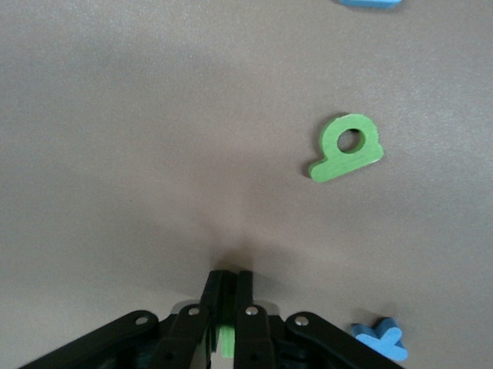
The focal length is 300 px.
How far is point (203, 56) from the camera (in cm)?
12.7
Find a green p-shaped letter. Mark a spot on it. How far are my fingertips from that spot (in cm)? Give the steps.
Where the fingertips would meet: pixel (230, 300), depth: about 16.4 cm
Green p-shaped letter: pixel (337, 163), depth: about 13.0 cm
Ahead = object depth - fingertip depth = 13.0 - 16.4 = -3.4 cm
Right of the fingertips: about 4.9 cm
Down from the fingertips: about -7.3 cm
Straight-line distance = sqrt(ahead^2 + right^2 + down^2) = sqrt((-3.4)^2 + 4.9^2 + (-7.3)^2) = 9.4 cm
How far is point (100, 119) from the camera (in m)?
0.137
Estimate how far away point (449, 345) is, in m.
0.160
